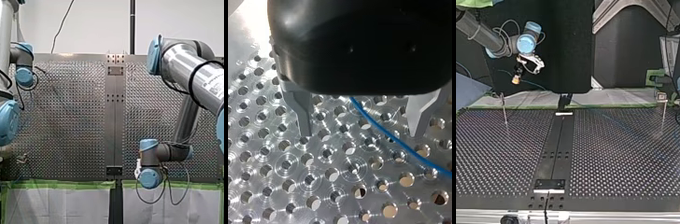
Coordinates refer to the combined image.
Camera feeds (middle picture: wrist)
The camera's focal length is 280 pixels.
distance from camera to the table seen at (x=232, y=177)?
approx. 192 mm
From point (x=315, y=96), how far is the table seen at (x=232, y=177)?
approx. 80 mm
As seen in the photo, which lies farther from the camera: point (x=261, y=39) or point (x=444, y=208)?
point (x=261, y=39)
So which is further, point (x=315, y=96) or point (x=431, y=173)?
point (x=315, y=96)
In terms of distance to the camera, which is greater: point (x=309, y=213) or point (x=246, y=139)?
point (x=246, y=139)
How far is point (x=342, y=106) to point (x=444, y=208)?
approx. 92 mm
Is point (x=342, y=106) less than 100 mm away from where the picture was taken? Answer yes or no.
no
